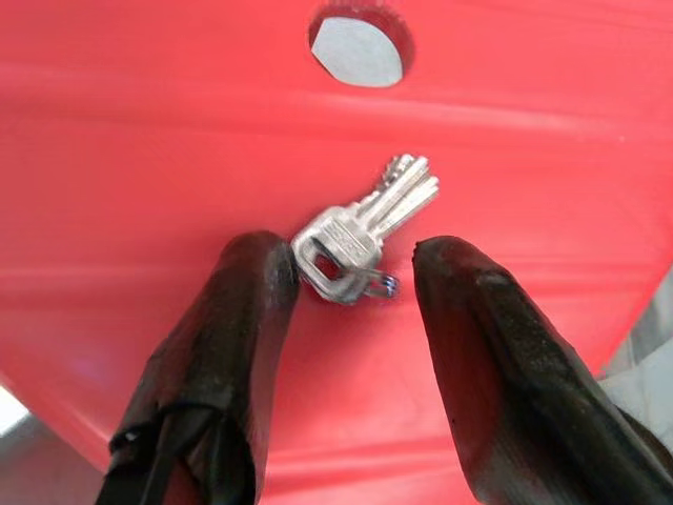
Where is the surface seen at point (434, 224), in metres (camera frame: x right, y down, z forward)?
(0.029, -0.006, 0.119)

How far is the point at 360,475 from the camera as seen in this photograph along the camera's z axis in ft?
0.34

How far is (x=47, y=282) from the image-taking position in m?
0.09

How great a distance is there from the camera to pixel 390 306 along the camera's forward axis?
0.11 meters

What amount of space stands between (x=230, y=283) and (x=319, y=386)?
46 millimetres

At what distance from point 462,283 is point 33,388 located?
93mm

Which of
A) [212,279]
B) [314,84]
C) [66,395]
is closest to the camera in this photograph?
[212,279]

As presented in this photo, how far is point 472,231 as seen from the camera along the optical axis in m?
0.12

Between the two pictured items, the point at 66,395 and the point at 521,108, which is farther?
the point at 521,108

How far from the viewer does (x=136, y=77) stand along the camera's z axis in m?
0.10

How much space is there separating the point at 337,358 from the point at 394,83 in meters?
0.08

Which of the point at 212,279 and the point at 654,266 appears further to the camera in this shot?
the point at 654,266

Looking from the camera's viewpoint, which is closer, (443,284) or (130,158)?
(443,284)

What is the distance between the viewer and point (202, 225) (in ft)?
0.34

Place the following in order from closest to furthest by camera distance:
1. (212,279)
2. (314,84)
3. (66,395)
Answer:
1. (212,279)
2. (66,395)
3. (314,84)

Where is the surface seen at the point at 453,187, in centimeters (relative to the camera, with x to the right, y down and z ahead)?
(3.5, -1.7, 12.1)

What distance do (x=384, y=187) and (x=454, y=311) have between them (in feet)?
0.16

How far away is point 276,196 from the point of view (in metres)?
0.11

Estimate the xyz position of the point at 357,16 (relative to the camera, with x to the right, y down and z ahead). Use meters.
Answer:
(0.007, -0.066, 0.120)

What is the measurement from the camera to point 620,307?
129 millimetres

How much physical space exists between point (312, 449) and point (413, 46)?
0.371ft

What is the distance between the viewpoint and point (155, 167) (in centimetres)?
10.2

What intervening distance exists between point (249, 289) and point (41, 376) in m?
0.06
